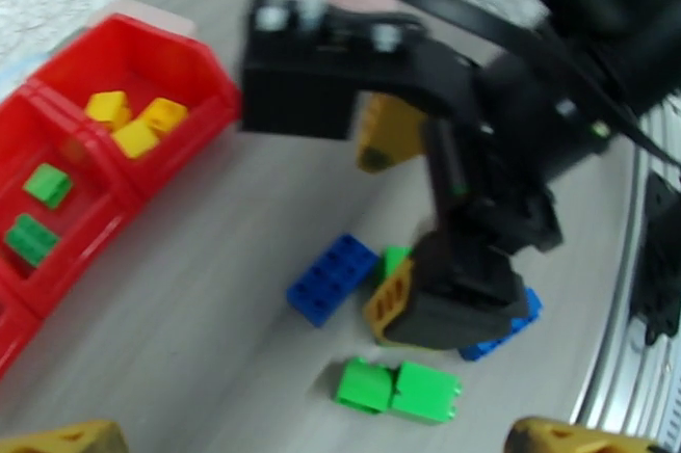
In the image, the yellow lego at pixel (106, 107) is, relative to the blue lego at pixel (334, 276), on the left.
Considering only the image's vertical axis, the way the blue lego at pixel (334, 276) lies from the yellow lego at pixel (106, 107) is down.
